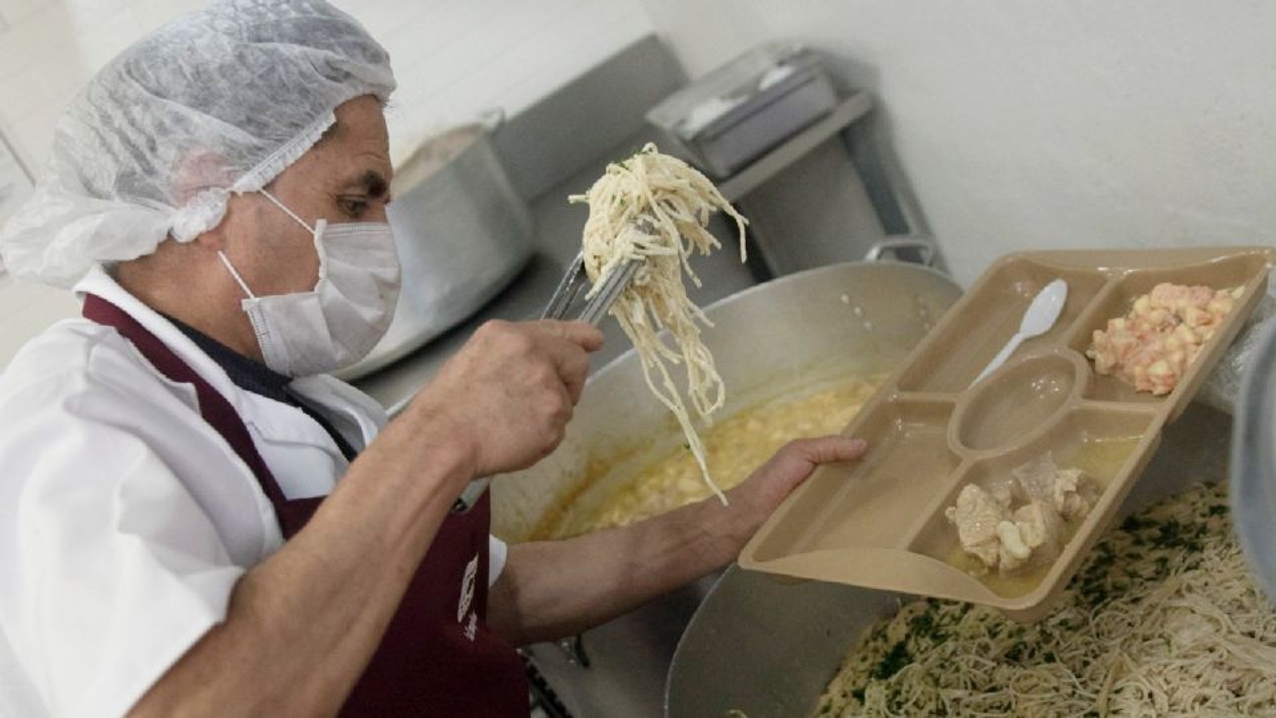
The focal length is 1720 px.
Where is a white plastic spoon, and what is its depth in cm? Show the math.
Pixel: (1032, 322)
Endpoints: (977, 383), (1066, 282)
Apparent span = sqrt((1066 - 977)^2 + (383 - 282)^2) = 135 px
Real span ≈ 10.0 cm
Distance = focal length * real span / apparent span = 1720 * 10.0 / 135 = 127.4 cm
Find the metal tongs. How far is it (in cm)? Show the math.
Pixel: (561, 313)
Endpoints: (455, 509), (641, 217)
Apparent span = sqrt((641 - 455)^2 + (509 - 217)^2) = 346 px
Real span ≈ 24.2 cm
Distance = focal length * real span / apparent span = 1720 * 24.2 / 346 = 120.3 cm
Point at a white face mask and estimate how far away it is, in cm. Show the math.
Pixel: (331, 301)
Endpoints: (270, 367), (391, 232)
Apparent span = sqrt((391 - 270)^2 + (367 - 232)^2) = 181 px
Real span ≈ 13.1 cm
Distance = focal length * real span / apparent span = 1720 * 13.1 / 181 = 124.5 cm
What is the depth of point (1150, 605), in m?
1.23
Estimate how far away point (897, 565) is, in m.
1.10
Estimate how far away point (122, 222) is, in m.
1.16
